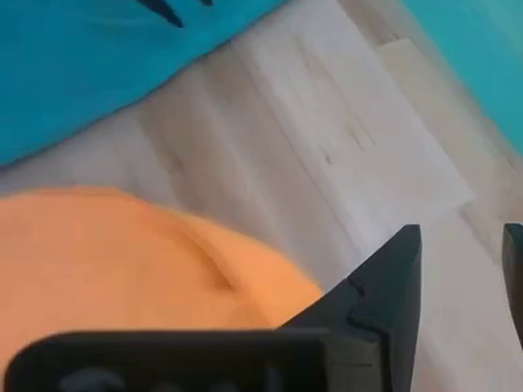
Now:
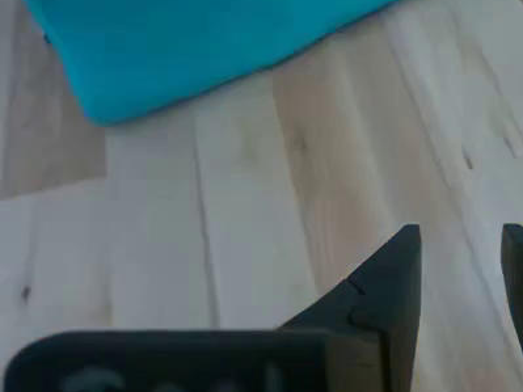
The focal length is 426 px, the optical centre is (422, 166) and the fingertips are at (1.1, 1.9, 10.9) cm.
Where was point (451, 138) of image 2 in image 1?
[310, 142]
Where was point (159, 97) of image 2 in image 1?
[32, 142]
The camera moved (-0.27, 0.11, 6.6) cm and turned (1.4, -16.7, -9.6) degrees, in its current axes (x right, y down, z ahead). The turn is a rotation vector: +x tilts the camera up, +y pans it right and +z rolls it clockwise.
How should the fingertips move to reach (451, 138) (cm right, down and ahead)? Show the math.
Match in image 1: (310, 142)
Lens distortion: small
Corrected for the turn = (310, 142) rotated by (-1.4, 16.7, 9.6) degrees = (441, 146)
Disparity in x = 441 − 451 = -10 px
Pixels from centre = 441 − 422 = 19 px
Depth = (focal length × move right − pixels from centre × move ahead) / disparity = (426 × (-0.27) − 19 × 6.6) / (-10) = (-115.02 − 125.4) / (-10) = -240.42 / (-10) = 24.0 cm
Right of the camera = (x − centre x) × depth / focal length = (451 − 422) × 24.0 / 426 = 1.6 cm
Down from the camera = (y − centre y) × depth / focal length = (138 − 166) × 24.0 / 426 = -1.6 cm
From the fingertips = (right, down, depth) − fingertips = (1.6, -1.6, 24.0) − (1.1, 1.9, 10.9) = (0.5, -3.5, 13.1) cm
Would the fingertips close on that exact spot? no
